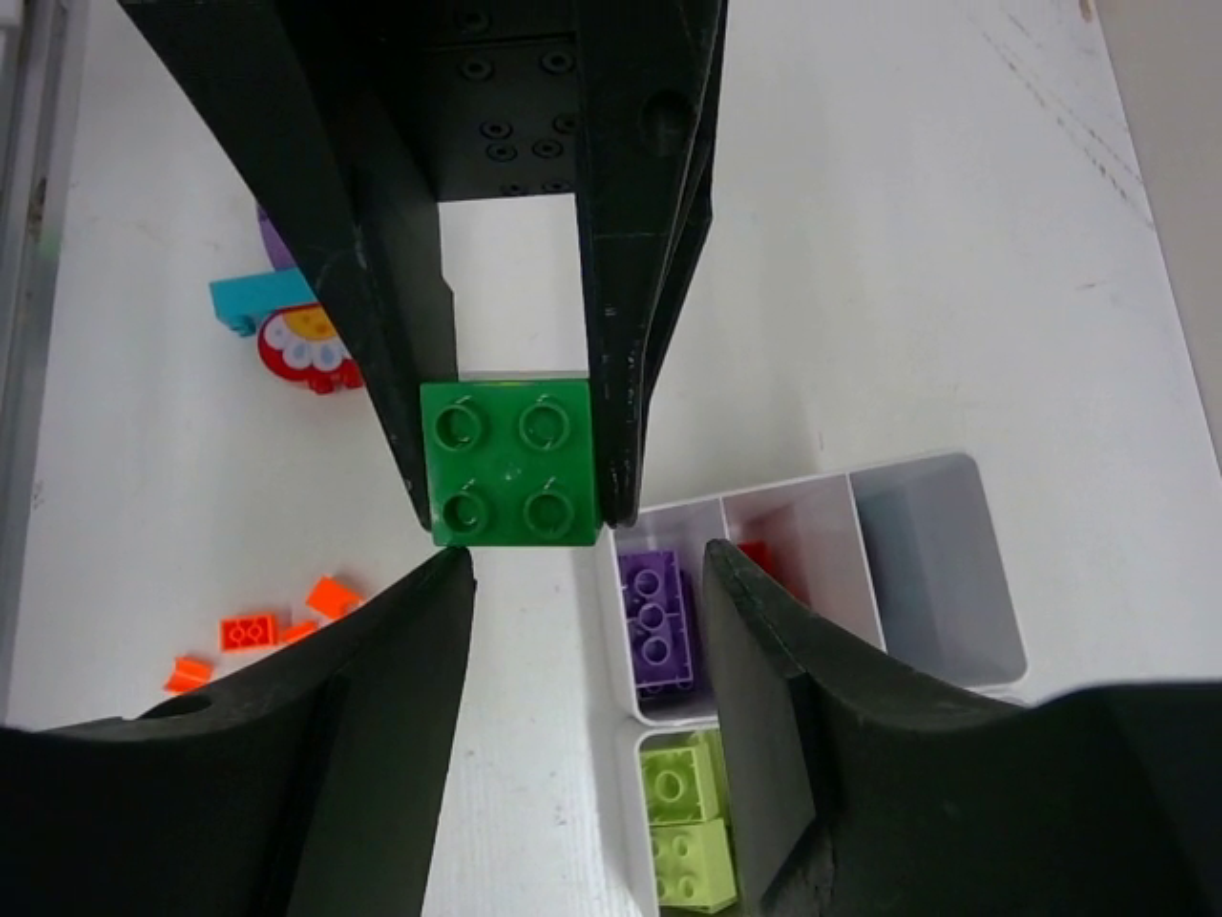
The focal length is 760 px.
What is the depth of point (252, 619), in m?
0.365
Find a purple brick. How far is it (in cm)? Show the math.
Location: (655, 587)
Edges: (650, 552), (668, 693)
Span in the image = √((668 − 650)² + (693 − 552)²) = 142 px
True span ≈ 6.7 cm
Depth = focal length × true span / span in the image = 760 × 6.7 / 142 = 35.9 cm
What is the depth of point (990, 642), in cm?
30.6
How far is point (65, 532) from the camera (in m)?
0.373
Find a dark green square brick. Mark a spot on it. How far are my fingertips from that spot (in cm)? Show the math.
Where the fingertips would meet: pixel (588, 561), depth ≈ 14.9 cm
Dark green square brick: pixel (506, 444), depth ≈ 14.0 cm
Forward = object depth − fingertip depth = 14.0 − 14.9 = -0.9 cm
Right of the fingertips ≈ -1.5 cm
Down from the fingertips ≈ -2.3 cm
Distance = √(forward² + right² + down²) = √((-0.9)² + (-1.5)² + (-2.3)²) = 2.9 cm
